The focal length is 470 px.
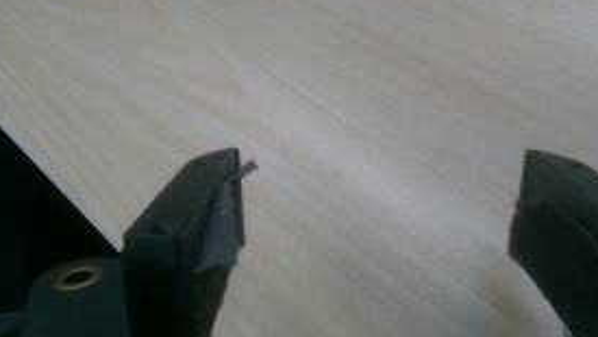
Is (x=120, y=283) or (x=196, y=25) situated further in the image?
(x=196, y=25)

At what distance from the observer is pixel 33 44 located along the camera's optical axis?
198 mm

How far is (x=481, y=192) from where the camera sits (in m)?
0.129

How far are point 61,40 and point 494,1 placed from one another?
0.168 m

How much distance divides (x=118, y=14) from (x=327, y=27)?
89mm

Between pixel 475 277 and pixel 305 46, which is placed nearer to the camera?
pixel 475 277

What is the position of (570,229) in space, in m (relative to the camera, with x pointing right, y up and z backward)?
(0.044, -0.010, -0.073)

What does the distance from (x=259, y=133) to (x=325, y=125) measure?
0.021m

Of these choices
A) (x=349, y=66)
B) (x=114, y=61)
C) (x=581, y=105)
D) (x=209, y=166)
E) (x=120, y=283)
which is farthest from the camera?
(x=114, y=61)

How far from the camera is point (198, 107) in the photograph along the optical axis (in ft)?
0.539

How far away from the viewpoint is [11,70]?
193mm

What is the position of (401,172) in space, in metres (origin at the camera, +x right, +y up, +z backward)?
(0.030, -0.001, -0.137)

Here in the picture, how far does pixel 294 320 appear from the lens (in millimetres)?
125

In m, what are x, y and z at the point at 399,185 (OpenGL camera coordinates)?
(0.029, -0.005, -0.136)

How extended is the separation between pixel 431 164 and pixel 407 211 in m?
0.017

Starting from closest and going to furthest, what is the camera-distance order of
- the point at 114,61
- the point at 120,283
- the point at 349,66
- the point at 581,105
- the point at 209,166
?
the point at 120,283 < the point at 209,166 < the point at 581,105 < the point at 349,66 < the point at 114,61

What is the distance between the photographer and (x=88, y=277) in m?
0.071

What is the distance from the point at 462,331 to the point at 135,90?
0.439 feet

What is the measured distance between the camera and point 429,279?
122 mm

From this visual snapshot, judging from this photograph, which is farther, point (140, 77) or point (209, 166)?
point (140, 77)

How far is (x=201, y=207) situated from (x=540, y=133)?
10.4 centimetres

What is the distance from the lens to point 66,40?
0.640 feet

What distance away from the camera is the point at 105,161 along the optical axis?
0.531ft
